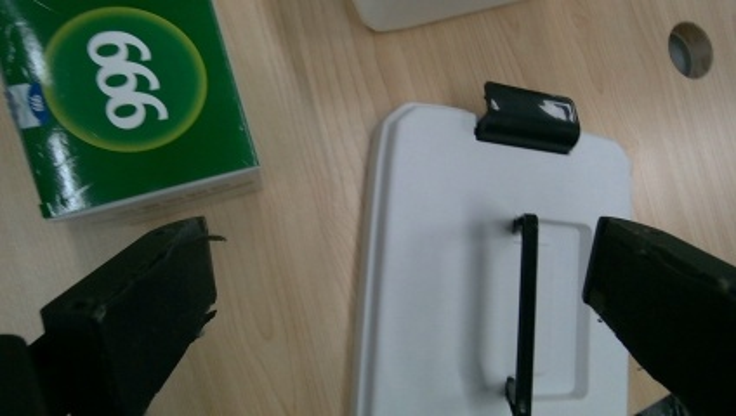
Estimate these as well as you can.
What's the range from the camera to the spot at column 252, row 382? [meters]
0.209 meters
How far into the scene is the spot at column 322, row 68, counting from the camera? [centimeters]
23.2 centimeters
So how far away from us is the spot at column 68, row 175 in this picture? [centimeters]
12.9 centimeters
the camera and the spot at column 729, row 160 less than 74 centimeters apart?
yes
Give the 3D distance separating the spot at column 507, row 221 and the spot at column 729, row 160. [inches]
9.6 inches
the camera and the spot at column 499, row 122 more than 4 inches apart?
yes
